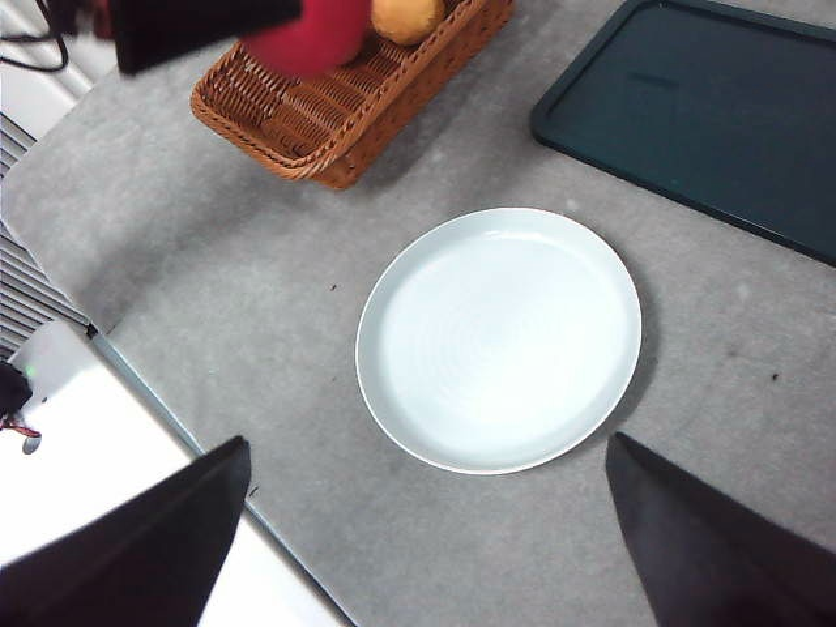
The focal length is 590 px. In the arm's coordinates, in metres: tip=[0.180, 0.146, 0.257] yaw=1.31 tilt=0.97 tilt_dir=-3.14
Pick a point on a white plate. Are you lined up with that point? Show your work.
White plate: pixel (406, 393)
Going straight down, the gripper lands at: (586, 589)
Error right in the picture: about -0.099 m
Error up in the picture: about 0.119 m
Picture right, in the arm's axes = (cos(yaw), sin(yaw)) = (cos(1.31), sin(1.31)) = (0.258, 0.966)
Picture up, in the arm's axes = (-sin(yaw), cos(yaw)) = (-0.966, 0.258)
Move = error right * picture right + error up * picture up = -0.099 * (0.258, 0.966) + 0.119 * (-0.966, 0.258) = (-0.140, -0.065) m
Goal = tip + move = (0.180, 0.146) + (-0.140, -0.065) = (0.040, 0.081) m
Length of the move = sqrt((-0.140)^2 + (-0.065)^2) = 0.154 m
Lined up (within 0.02 m)? 0.154 >= 0.02, so no
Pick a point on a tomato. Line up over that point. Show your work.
Tomato: pixel (315, 32)
Going straight down, the gripper lands at: (586, 589)
Error right in the picture: about -0.066 m
Error up in the picture: about 0.211 m
Picture right, in the arm's axes = (cos(yaw), sin(yaw)) = (cos(1.31), sin(1.31)) = (0.258, 0.966)
Picture up, in the arm's axes = (-sin(yaw), cos(yaw)) = (-0.966, 0.258)
Move = error right * picture right + error up * picture up = -0.066 * (0.258, 0.966) + 0.211 * (-0.966, 0.258) = (-0.221, -0.009) m
Goal = tip + move = (0.180, 0.146) + (-0.221, -0.009) = (-0.041, 0.137) m
Length of the move = sqrt((-0.221)^2 + (-0.009)^2) = 0.221 m
Lined up before the move (within 0.02 m)? 0.221 >= 0.02, so no
